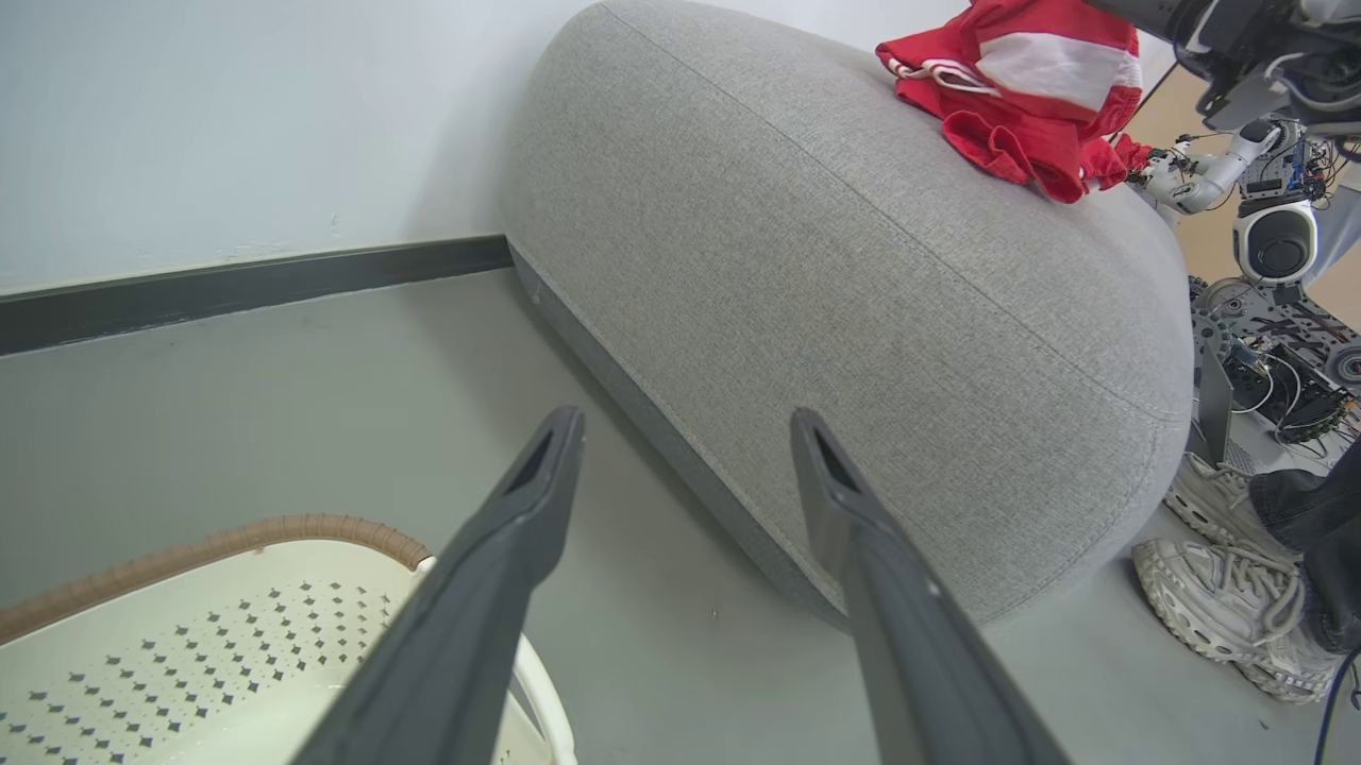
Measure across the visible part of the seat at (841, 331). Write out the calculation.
Physical size ≈ 53.3 cm
Endpoints: (507, 158), (1159, 496)
Size in pixels = sqrt((1159 - 507)^2 + (496 - 158)^2) = 734 px
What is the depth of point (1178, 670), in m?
0.619
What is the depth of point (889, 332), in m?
0.296
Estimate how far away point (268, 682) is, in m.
0.286
